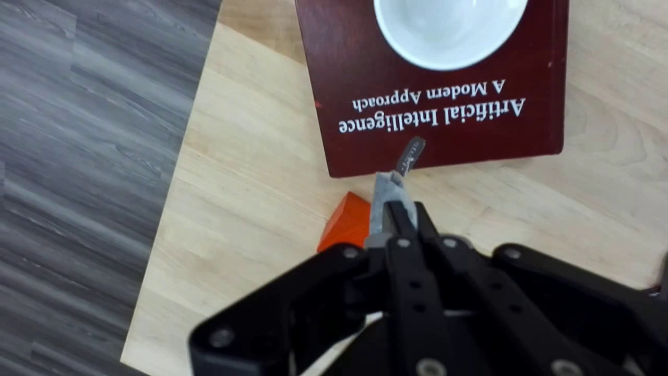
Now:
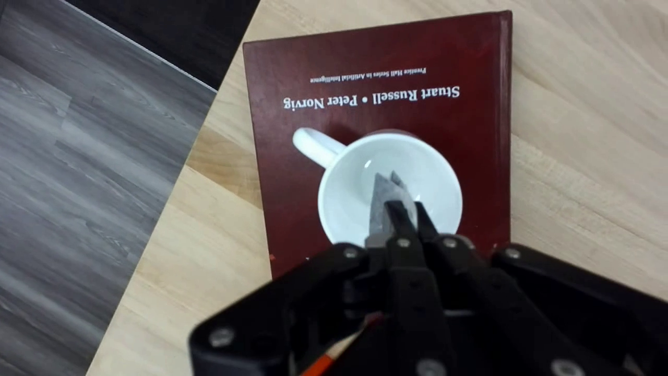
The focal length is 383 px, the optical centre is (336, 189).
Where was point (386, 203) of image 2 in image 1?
on the gripper
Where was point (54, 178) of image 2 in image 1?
[77, 104]
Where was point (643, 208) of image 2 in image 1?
out of view
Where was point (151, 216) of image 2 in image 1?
[177, 135]
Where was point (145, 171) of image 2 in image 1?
[164, 89]
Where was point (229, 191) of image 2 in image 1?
[265, 46]
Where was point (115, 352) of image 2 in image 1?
[175, 222]
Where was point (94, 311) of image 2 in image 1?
[138, 229]
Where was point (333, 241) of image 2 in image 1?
[391, 43]
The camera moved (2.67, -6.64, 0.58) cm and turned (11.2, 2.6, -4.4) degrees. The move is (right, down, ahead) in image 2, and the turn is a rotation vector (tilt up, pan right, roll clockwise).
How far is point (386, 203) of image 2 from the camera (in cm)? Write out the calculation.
Same point in image 1: it moves with the camera, so can't triangulate
Depth ≈ 16.4 cm
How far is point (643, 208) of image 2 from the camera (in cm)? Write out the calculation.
Same point in image 1: out of view, so can't triangulate
Depth ≈ 31.3 cm
